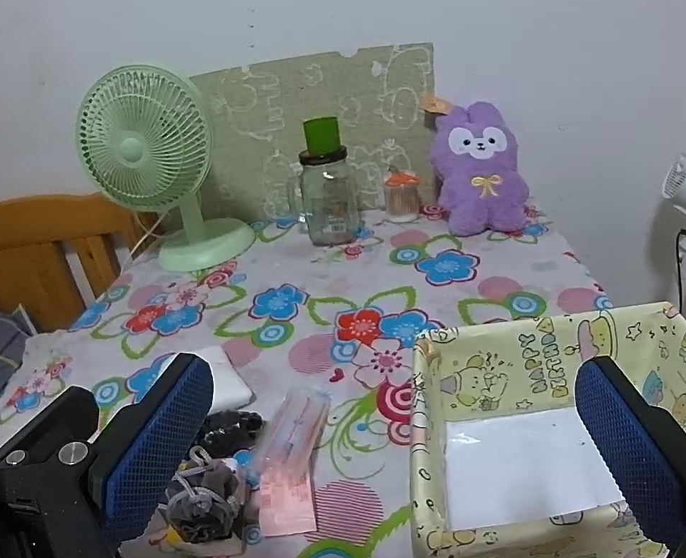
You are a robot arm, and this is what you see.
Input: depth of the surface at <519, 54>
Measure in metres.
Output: Its depth is about 0.63 metres.
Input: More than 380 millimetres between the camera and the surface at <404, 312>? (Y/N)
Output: Y
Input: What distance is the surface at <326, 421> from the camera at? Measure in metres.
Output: Approximately 0.37 metres.
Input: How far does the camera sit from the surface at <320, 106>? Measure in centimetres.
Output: About 71 centimetres from the camera.
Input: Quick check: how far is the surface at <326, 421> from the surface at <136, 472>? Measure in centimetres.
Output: approx 31 centimetres
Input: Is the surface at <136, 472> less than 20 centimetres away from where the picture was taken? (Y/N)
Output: Y
